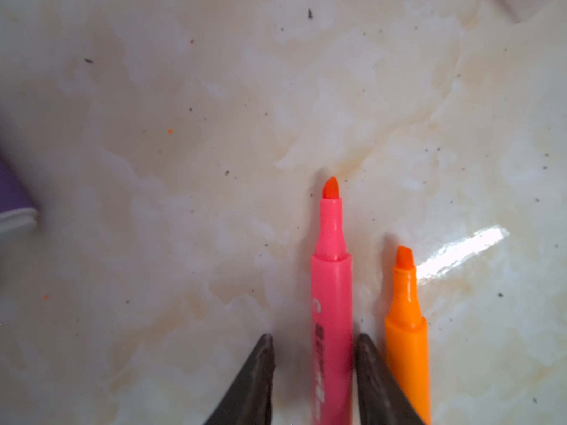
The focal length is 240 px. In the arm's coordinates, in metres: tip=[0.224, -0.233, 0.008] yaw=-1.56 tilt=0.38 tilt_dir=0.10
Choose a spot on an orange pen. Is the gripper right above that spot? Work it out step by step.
Orange pen: at (405, 321)
Spot straight below the gripper: (310, 350)
Offset right in the picture: about 0.034 m
Offset up in the picture: about 0.016 m
Picture right, in the arm's axes = (cos(yaw), sin(yaw)) = (cos(-1.56), sin(-1.56)) = (0.011, -1.000)
Picture up, in the arm's axes = (-sin(yaw), cos(yaw)) = (1.000, 0.011)
Move = offset right * picture right + offset up * picture up = 0.034 * (0.011, -1.000) + 0.016 * (1.000, 0.011) = (0.016, -0.034) m
Goal = tip + move = (0.224, -0.233) + (0.016, -0.034) = (0.240, -0.267) m
Length of the move = sqrt(0.016^2 + (-0.034)^2) = 0.038 m
Lined up (within 0.02 m)? 0.038 >= 0.02, so no
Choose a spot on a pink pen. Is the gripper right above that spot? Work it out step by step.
Pink pen: at (332, 260)
Spot straight below the gripper: (310, 350)
Offset right in the picture: about 0.008 m
Offset up in the picture: about 0.036 m
Picture right, in the arm's axes = (cos(yaw), sin(yaw)) = (cos(-1.56), sin(-1.56)) = (0.011, -1.000)
Picture up, in the arm's axes = (-sin(yaw), cos(yaw)) = (1.000, 0.011)
Move = offset right * picture right + offset up * picture up = 0.008 * (0.011, -1.000) + 0.036 * (1.000, 0.011) = (0.036, -0.008) m
Goal = tip + move = (0.224, -0.233) + (0.036, -0.008) = (0.260, -0.241) m
Length of the move = sqrt(0.036^2 + (-0.008)^2) = 0.037 m
Lined up (within 0.02 m)? 0.037 >= 0.02, so no
